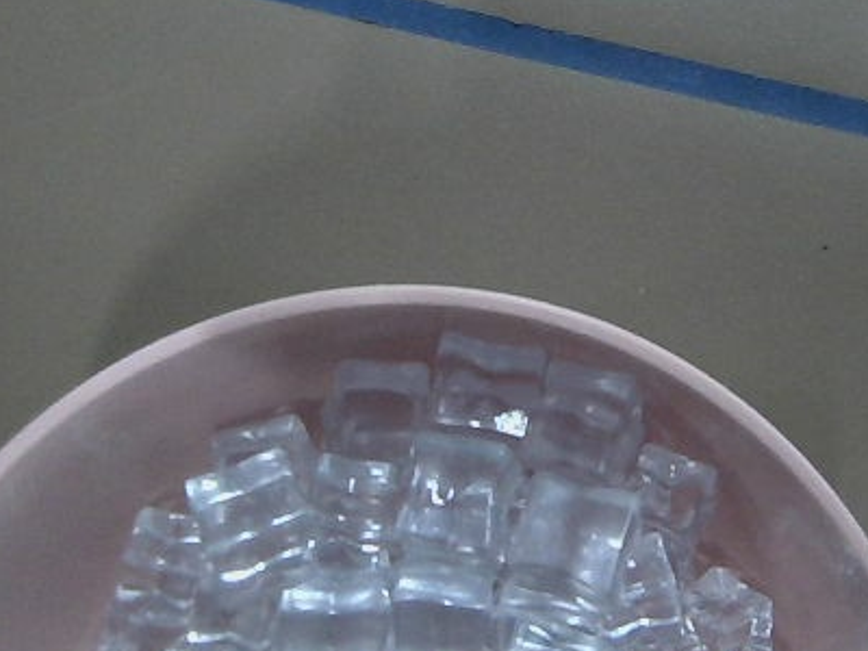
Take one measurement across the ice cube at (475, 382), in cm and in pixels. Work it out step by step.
Real span ≈ 2.4 cm
Opposite edges: (434, 376), (541, 394)
Apparent span = √((541 - 434)² + (394 - 376)²) = 109 px
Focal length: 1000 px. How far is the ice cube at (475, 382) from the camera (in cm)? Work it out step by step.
Distance = focal length × real span / apparent span = 1000 × 2.4 / 109 = 22.0 cm
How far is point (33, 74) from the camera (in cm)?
28.2
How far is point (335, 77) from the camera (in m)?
0.284
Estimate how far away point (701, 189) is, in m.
0.286
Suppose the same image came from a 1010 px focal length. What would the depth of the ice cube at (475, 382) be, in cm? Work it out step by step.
Distance = focal length × real span / apparent span = 1010 × 2.4 / 109 = 22.2 cm
